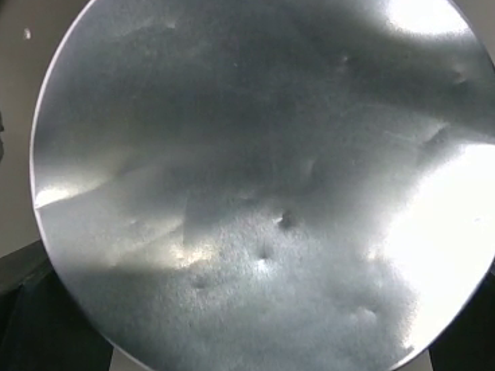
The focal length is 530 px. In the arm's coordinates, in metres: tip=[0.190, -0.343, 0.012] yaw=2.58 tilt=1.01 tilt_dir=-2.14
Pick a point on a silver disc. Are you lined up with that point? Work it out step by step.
Silver disc: pixel (271, 143)
Where the gripper would land if lowered vertically: (271, 212)
Gap right in the picture ≈ -0.001 m
Gap up in the picture ≈ 0.010 m
Picture right, in the arm's axes = (cos(yaw), sin(yaw)) = (cos(2.58), sin(2.58)) = (-0.846, 0.533)
Picture up, in the arm's axes = (-sin(yaw), cos(yaw)) = (-0.533, -0.846)
Move = gap right × picture right + gap up × picture up = -0.001 × (-0.846, 0.533) + 0.010 × (-0.533, -0.846) = (-0.004, -0.009) m
Goal = tip + move = (0.190, -0.343) + (-0.004, -0.009) = (0.186, -0.352) m
Length of the move = √((-0.004)² + (-0.009)²) = 0.010 m
Lined up (within 0.02 m)? 0.010 < 0.02, so yes
